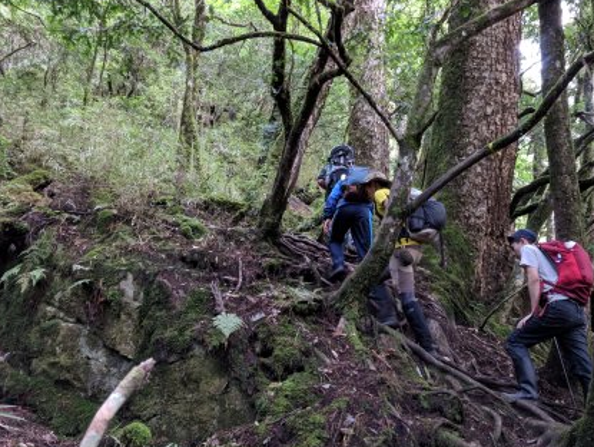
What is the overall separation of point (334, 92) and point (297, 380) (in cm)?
907

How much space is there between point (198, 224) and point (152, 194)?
35.1 inches

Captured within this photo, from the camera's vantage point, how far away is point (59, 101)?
9413mm

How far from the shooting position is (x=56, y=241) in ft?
19.4

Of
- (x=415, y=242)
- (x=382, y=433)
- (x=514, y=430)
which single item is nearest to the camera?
(x=382, y=433)

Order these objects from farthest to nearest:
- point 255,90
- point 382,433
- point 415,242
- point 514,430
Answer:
point 255,90 > point 415,242 > point 514,430 > point 382,433

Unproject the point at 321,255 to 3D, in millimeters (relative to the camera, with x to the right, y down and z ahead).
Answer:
(294, 380, 6597)

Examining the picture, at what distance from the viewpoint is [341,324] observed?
5051mm

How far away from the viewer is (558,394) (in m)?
6.03

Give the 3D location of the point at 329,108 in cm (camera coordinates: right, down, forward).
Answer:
(74, -257, 1231)

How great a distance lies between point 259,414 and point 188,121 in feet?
19.6

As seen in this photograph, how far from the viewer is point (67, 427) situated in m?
4.65

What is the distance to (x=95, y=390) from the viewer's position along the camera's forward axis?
16.0 ft

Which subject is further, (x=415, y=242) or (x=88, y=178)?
(x=88, y=178)

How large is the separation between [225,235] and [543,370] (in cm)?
406

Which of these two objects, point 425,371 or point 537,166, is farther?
point 537,166

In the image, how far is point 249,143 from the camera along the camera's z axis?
10.3 m

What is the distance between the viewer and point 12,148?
752 centimetres

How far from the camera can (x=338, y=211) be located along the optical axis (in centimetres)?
613

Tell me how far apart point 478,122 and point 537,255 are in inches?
117

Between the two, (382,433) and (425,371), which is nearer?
(382,433)

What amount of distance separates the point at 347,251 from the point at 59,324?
329cm

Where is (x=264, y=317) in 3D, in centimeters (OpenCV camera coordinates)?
(-28, 81, 489)
